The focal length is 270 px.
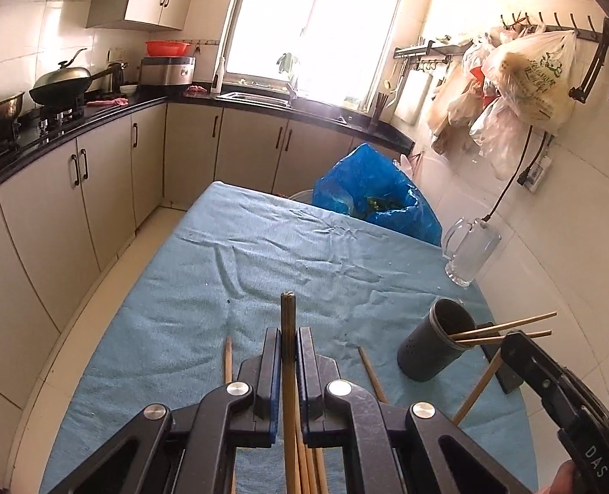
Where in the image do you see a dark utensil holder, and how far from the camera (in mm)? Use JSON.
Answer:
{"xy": [433, 345], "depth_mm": 295}

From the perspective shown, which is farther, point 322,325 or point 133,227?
point 133,227

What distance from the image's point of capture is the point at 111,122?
827 millimetres

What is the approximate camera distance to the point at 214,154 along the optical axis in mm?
1469

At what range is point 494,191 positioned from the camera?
713 mm

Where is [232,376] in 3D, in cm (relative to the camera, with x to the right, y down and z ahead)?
(-8.0, 14.5, 27.0)

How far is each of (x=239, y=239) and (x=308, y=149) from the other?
3.706 feet

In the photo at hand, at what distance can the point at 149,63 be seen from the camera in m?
1.08

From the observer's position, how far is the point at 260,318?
1.138ft

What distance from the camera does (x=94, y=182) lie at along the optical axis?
2.780 ft

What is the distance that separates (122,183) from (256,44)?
1.42 meters

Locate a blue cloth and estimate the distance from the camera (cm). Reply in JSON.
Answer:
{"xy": [291, 253], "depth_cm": 47.5}

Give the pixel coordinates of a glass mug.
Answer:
[468, 253]

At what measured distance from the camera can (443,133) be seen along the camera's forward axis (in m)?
0.96

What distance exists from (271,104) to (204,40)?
0.89 m

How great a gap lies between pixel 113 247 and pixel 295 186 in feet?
3.56

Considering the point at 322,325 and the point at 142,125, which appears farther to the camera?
the point at 142,125

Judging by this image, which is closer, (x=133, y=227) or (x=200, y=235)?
(x=200, y=235)

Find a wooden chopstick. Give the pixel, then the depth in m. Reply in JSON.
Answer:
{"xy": [288, 323], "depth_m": 0.112}

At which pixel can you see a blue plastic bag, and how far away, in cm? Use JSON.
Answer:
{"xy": [379, 191], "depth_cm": 90.4}

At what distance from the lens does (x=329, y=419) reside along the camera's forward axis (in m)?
0.07

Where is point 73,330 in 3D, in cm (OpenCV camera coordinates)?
(-100.6, 34.6, 80.9)
